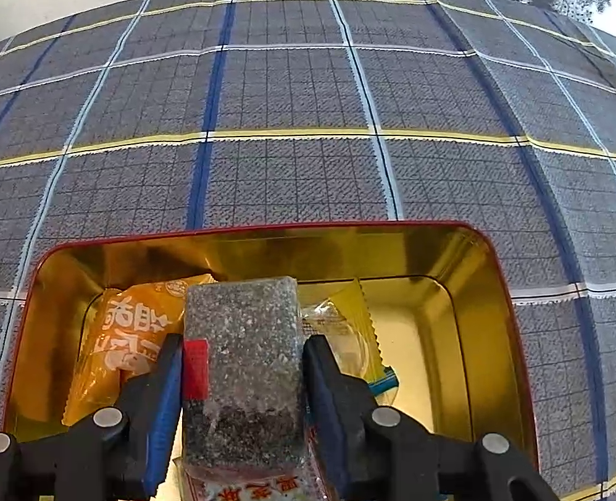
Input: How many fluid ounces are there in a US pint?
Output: There are 16 US fluid ounces in a US pint.
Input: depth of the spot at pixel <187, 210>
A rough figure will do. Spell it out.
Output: nineteen centimetres
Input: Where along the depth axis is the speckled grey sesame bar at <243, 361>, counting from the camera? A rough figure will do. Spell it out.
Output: eleven centimetres
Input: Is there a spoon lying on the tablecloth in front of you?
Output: No, there isn't.
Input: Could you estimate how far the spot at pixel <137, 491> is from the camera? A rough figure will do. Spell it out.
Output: six centimetres
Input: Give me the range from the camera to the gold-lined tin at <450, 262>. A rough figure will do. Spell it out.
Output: fifteen centimetres
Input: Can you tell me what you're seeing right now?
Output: My gripper is around a speckled grey wrapped bar over a gold-coloured tin holding other wrapped snacks, on a grey tablecloth with blue, yellow and white stripes.
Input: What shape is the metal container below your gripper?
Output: It's a rectangle with rounded corners.
